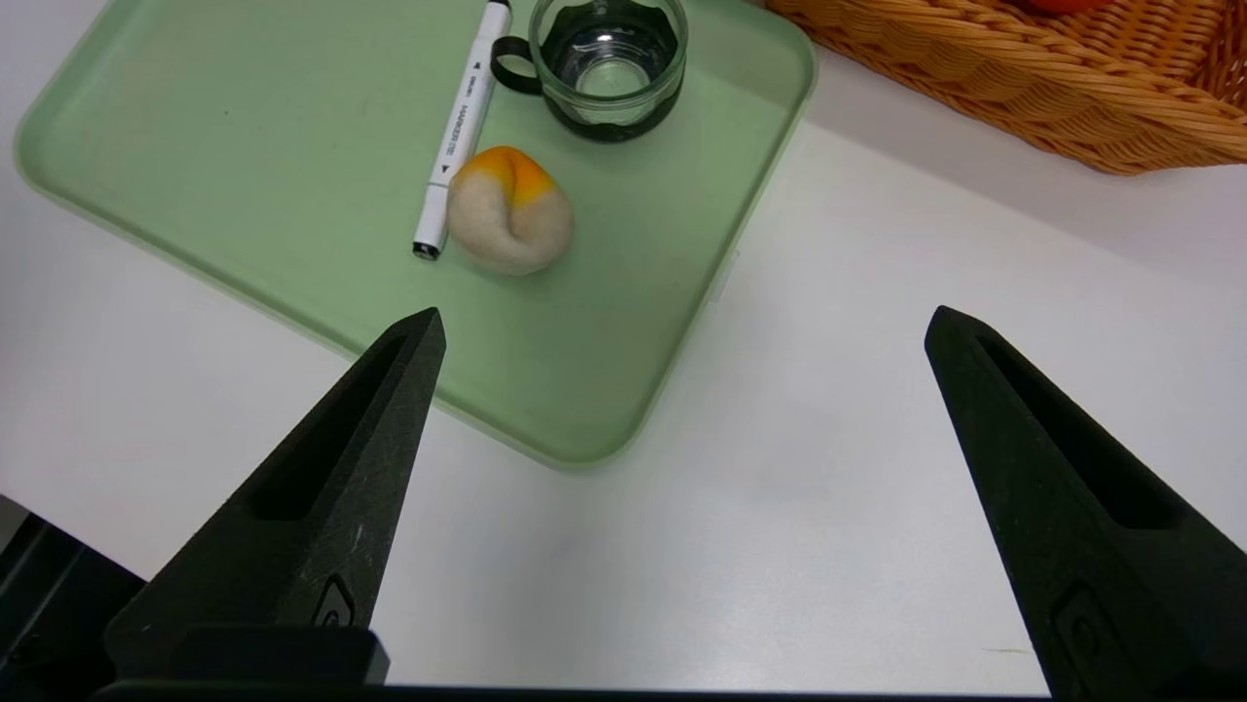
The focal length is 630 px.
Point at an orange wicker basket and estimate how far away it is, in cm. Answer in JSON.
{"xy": [1111, 84], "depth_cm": 24.8}
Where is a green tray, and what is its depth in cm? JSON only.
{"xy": [231, 130], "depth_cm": 35.2}
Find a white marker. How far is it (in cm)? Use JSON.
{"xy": [465, 120], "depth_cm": 33.7}
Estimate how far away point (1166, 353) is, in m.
0.316
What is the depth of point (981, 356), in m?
0.098
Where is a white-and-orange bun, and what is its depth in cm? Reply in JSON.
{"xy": [509, 208], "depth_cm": 29.8}
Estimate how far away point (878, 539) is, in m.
0.301
